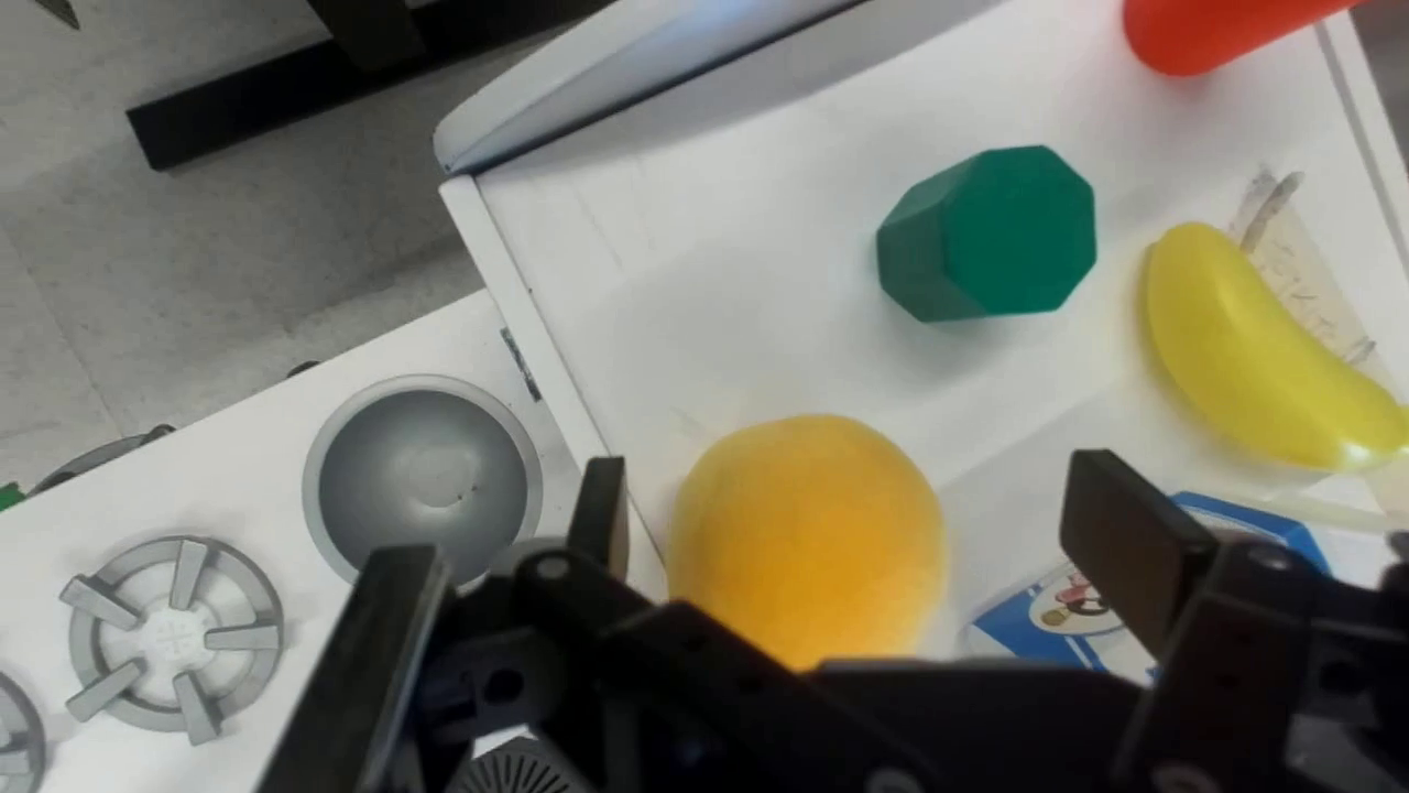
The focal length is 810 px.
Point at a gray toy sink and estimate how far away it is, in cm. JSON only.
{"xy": [423, 468], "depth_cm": 61.6}
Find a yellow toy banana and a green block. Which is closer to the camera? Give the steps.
Yellow toy banana: at (1260, 352), depth ≈ 21.2 cm
Green block: at (1019, 234), depth ≈ 18.4 cm
Comparison: 18.4 < 21.2
Closer: green block
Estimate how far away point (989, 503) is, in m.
0.230
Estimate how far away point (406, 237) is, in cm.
99.5
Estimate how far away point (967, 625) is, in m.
0.230
